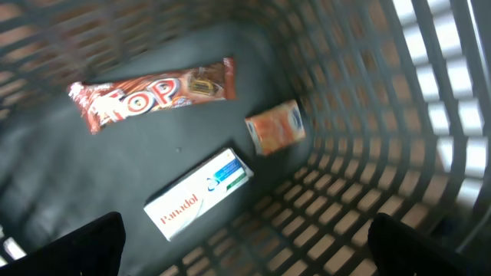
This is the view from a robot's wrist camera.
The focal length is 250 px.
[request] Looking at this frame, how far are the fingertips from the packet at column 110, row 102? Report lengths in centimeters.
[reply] About 22.8 cm.
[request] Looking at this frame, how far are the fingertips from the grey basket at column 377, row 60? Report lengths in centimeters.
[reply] About 21.9 cm.
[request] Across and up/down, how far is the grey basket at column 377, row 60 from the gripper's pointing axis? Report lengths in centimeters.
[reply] 12.5 cm to the right; 3.4 cm up.
